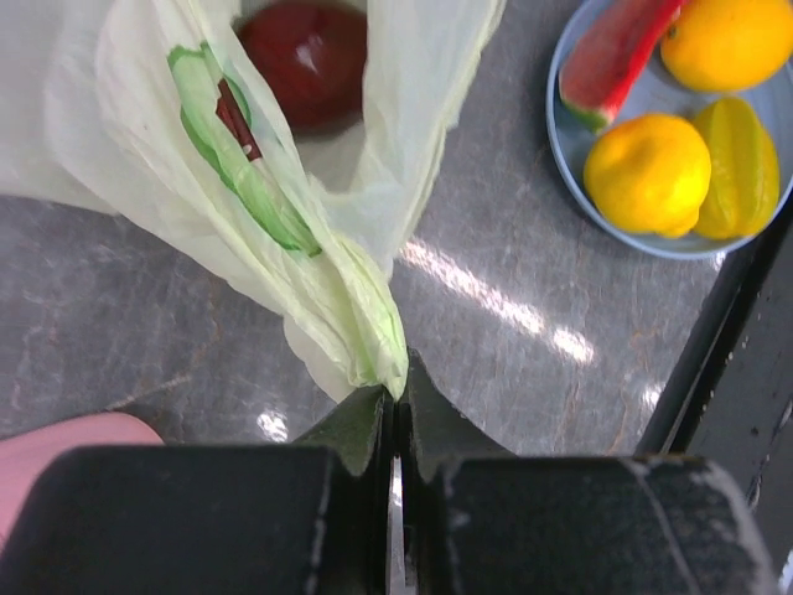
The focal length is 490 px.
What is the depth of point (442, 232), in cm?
32.3
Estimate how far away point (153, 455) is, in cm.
3.4
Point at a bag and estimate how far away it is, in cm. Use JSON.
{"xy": [304, 223], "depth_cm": 11.6}
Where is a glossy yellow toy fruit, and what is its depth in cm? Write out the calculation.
Location: (741, 201)
Edge pixels: (737, 97), (737, 236)
Apparent size = 236 - 97 = 139 px
Real size ~ 9.4 cm
Distance = focal length * real size / apparent size = 490 * 9.4 / 139 = 33.1 cm
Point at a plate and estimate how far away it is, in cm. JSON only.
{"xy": [657, 92], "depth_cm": 35.1}
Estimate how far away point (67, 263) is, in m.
0.280
